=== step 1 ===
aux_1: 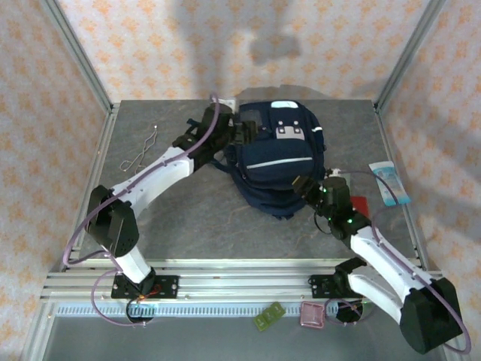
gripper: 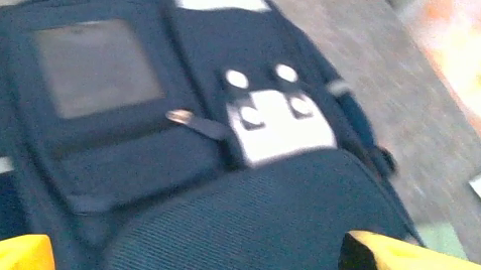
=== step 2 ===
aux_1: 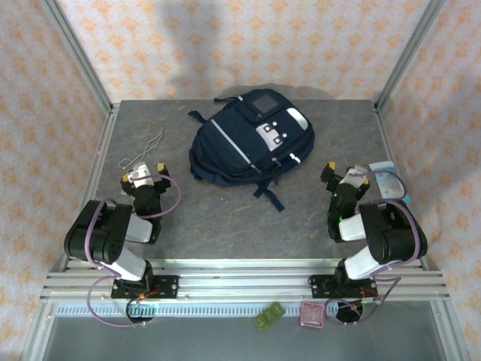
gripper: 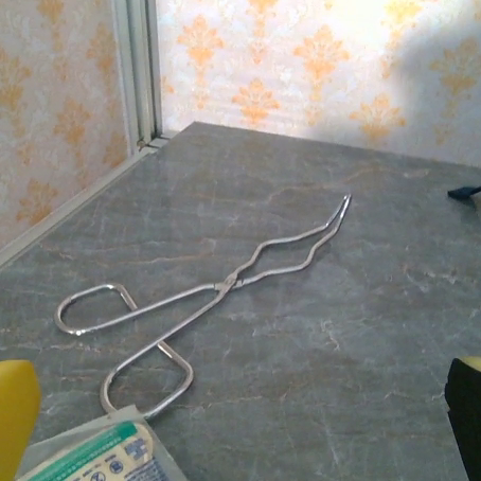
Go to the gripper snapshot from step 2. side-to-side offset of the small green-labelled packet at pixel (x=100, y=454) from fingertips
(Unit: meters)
0.057 m to the left
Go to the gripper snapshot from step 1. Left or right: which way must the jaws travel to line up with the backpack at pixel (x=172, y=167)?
Left
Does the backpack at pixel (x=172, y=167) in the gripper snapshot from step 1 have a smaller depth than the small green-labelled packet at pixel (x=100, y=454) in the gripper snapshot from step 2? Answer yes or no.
No
